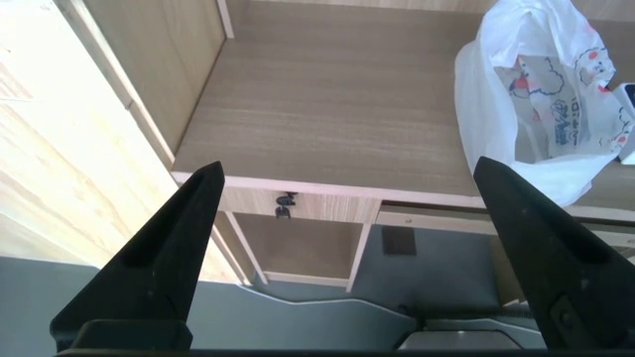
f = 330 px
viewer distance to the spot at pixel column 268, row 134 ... 494 mm.
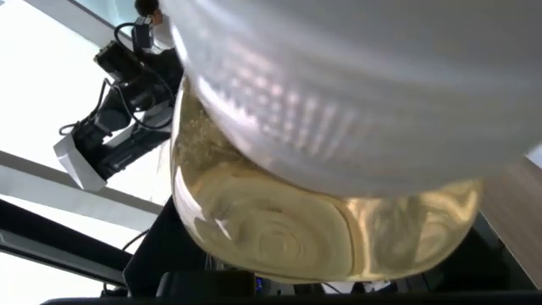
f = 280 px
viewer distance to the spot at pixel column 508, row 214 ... 369 mm.
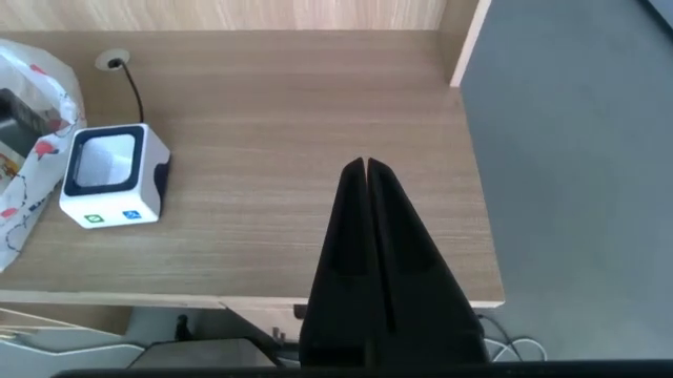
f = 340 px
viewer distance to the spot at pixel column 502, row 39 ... 1624 mm.
